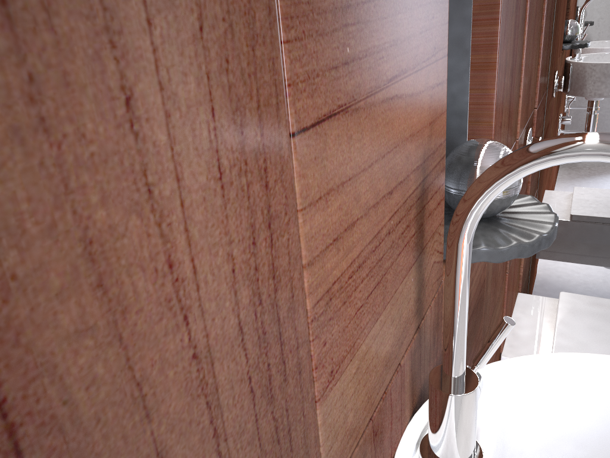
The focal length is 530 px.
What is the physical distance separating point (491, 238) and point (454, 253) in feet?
0.88

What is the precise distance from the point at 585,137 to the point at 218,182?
246 millimetres

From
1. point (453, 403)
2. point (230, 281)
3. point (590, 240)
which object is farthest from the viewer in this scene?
point (590, 240)

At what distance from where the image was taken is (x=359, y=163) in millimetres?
330

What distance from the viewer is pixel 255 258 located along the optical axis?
233mm

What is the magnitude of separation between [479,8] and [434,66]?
373mm

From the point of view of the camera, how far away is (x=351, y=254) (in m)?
0.34

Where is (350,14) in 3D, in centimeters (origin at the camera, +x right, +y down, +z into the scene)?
(3, -12, 29)

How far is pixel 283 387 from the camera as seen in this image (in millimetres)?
272

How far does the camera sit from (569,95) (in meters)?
1.57

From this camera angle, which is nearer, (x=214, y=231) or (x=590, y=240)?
(x=214, y=231)

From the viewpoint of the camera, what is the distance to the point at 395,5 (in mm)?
356

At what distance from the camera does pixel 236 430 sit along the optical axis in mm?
234

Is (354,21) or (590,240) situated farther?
(590,240)

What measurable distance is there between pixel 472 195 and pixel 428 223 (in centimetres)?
14

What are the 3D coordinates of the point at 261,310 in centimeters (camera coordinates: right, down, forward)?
(-2, 4, 24)

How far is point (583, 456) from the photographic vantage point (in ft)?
2.08

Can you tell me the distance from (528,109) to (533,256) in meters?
0.75

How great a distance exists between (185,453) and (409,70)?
311mm

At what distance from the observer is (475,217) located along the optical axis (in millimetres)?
379

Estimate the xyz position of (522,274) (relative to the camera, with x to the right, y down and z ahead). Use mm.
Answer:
(637, 134, 1549)

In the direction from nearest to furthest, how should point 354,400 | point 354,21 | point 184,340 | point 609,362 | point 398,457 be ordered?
1. point 184,340
2. point 354,21
3. point 354,400
4. point 398,457
5. point 609,362
